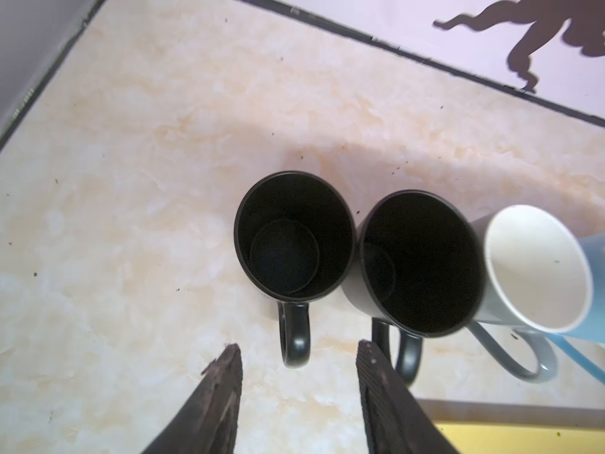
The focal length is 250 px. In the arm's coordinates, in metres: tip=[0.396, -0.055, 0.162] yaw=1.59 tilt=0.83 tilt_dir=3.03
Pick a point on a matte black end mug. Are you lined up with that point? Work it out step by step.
Matte black end mug: pixel (275, 240)
Going straight down, the gripper lands at: (281, 342)
Offset right in the image: about -0.003 m
Offset up in the image: about 0.081 m
Image right, in the arm's axes = (cos(yaw), sin(yaw)) = (cos(1.59), sin(1.59)) = (-0.019, 1.000)
Image up, in the arm's axes = (-sin(yaw), cos(yaw)) = (-1.000, -0.019)
Move = offset right * image right + offset up * image up = -0.003 * (-0.019, 1.000) + 0.081 * (-1.000, -0.019) = (-0.081, -0.005) m
Goal = tip + move = (0.396, -0.055) + (-0.081, -0.005) = (0.315, -0.060) m
Length of the move = sqrt((-0.081)^2 + (-0.005)^2) = 0.081 m
Lined up (within 0.02 m)? 0.081 >= 0.02, so no
